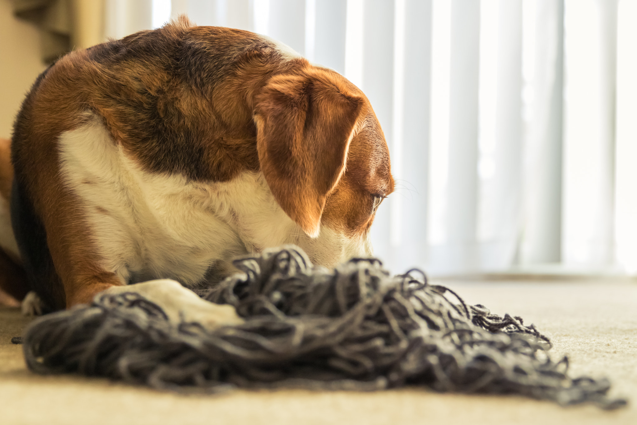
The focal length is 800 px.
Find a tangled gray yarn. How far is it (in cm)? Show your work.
Position in the image: (313, 336)
Edge pixels: (27, 331), (625, 403)
Apparent span = sqrt((625 - 27)^2 + (403 - 331)^2) = 602 px
Actual span: about 39.5 cm
Depth = focal length * actual span / apparent span = 800 * 39.5 / 602 = 52.5 cm
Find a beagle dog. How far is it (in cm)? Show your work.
Position in the image: (187, 161)
Edge pixels: (15, 187), (381, 136)
Apparent span = sqrt((381 - 15)^2 + (187 - 136)^2) = 370 px
Actual span: about 33.4 cm
Depth = focal length * actual span / apparent span = 800 * 33.4 / 370 = 72.2 cm
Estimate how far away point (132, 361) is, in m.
0.513
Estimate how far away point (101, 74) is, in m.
0.743
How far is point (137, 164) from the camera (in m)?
0.718
